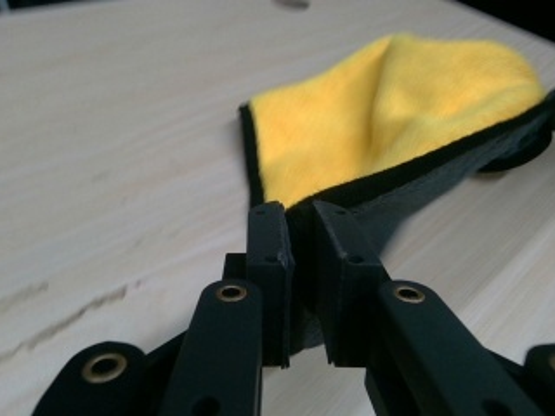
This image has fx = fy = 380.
Guess how far the surface at (543, 316) is from the lens. (in cm) Number only.
21.3
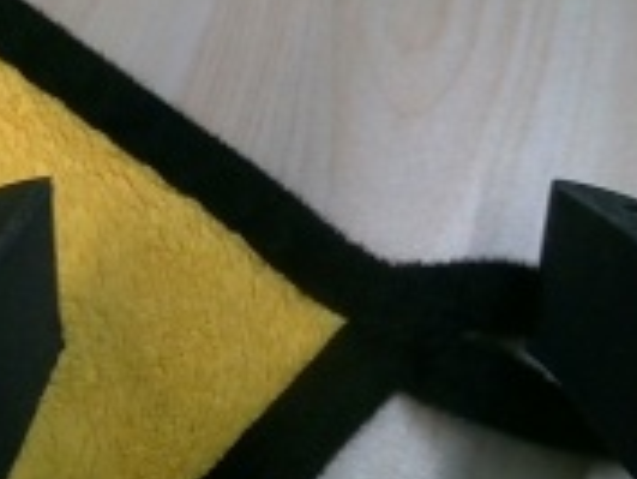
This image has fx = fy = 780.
Guess how far the surface at (390, 257) is from the lens. (in cm) Number only.
11.9
